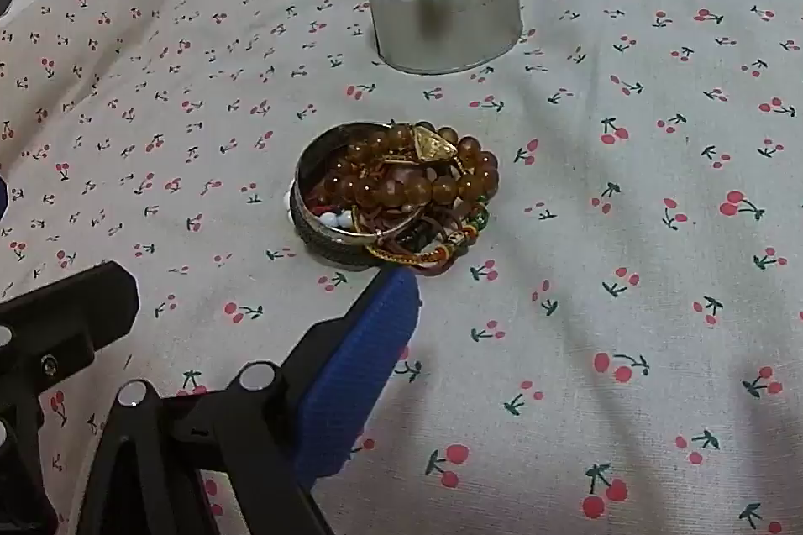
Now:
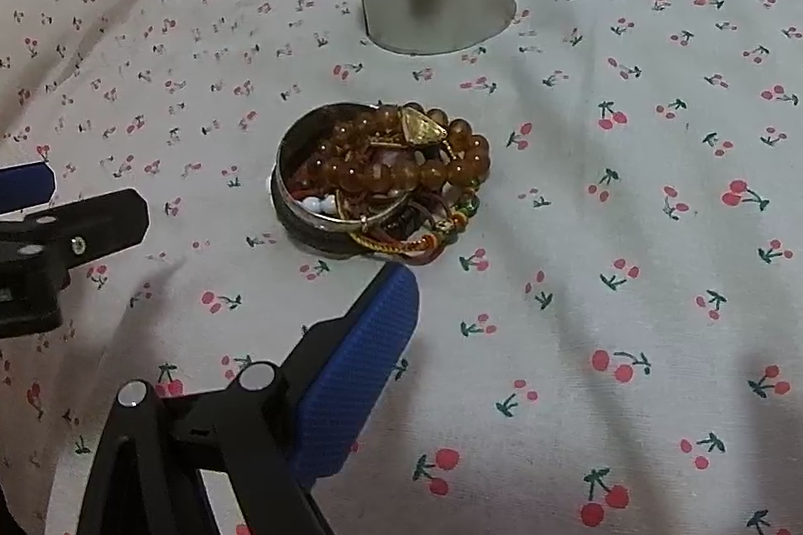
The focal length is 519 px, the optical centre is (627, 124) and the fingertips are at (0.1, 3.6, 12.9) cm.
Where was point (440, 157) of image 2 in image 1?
[450, 173]
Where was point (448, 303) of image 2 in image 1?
[458, 310]
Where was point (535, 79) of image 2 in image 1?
[541, 97]
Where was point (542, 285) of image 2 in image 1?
[547, 293]
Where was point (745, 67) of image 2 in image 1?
[743, 81]
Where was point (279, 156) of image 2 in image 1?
[297, 174]
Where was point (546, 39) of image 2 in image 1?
[551, 57]
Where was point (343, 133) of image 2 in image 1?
[358, 151]
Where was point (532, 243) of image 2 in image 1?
[538, 253]
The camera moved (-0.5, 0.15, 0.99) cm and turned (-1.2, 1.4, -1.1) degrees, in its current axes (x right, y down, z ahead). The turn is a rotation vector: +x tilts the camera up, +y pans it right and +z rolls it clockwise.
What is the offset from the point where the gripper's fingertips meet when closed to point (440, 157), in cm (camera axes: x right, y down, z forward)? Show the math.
Match in image 1: (450, 173)
Lens distortion: small
Without the rotation = (450, 173) rotated by (1.2, -1.4, 1.1) degrees = (435, 159)
Disparity in x = 435 − 440 = -5 px, too small to triangulate
Depth by eye ≈ 20.6 cm
Right of the camera ≈ -7.8 cm
Down from the camera ≈ 1.4 cm
From the fingertips = (right, down, depth) − fingertips = (-7.8, 1.4, 20.6) − (0.1, 3.6, 12.9) = (-7.9, -2.2, 7.7) cm
Between the fingers? no
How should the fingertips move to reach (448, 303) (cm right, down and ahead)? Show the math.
Match in image 1: (458, 310)
Lens distortion: too large to triangulate
Depth by eye ≈ 16.4 cm
Right of the camera ≈ -6.2 cm
Down from the camera ≈ 6.2 cm
From the fingertips = (right, down, depth) − fingertips = (-6.2, 6.2, 16.4) − (0.1, 3.6, 12.9) = (-6.3, 2.6, 3.5) cm
Between the fingers? no
